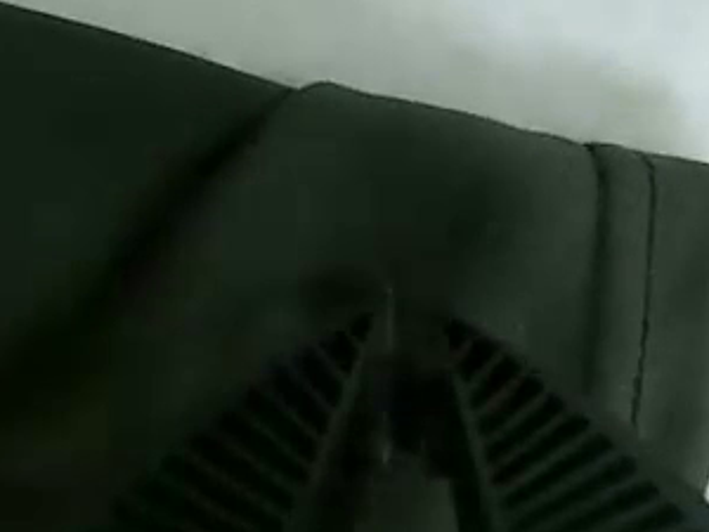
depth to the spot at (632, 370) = 5.5 in
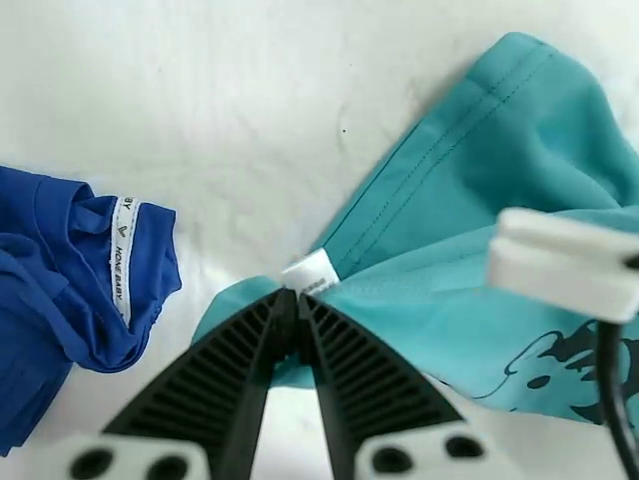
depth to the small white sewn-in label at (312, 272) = 6.1 in
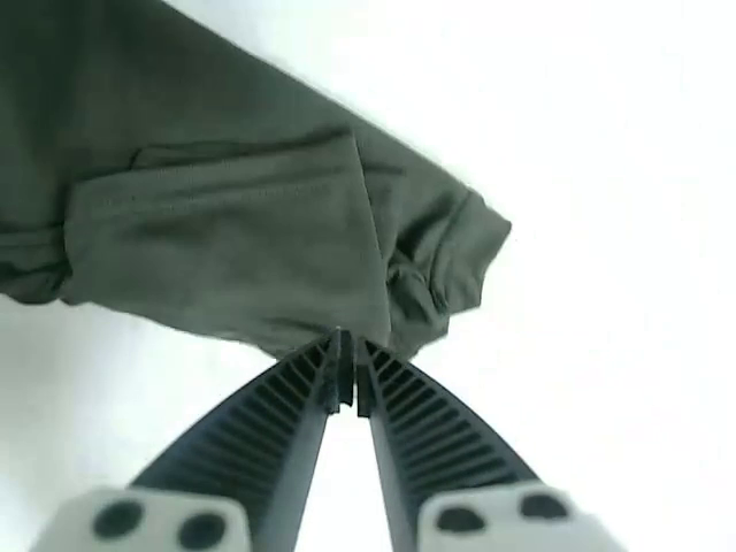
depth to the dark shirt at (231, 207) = 8.8 in
